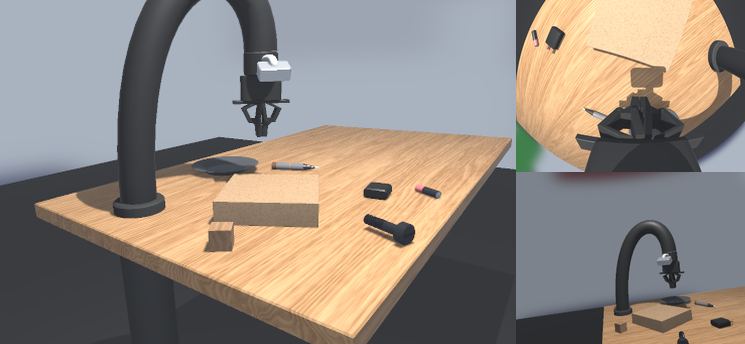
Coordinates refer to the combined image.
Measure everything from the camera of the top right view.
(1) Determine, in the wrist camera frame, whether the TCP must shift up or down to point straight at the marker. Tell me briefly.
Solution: Direction: down.
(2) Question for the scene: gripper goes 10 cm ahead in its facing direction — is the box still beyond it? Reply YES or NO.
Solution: NO
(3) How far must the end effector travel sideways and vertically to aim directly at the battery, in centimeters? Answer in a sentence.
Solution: The offset is 28.4 cm to the left and 13.4 cm up.
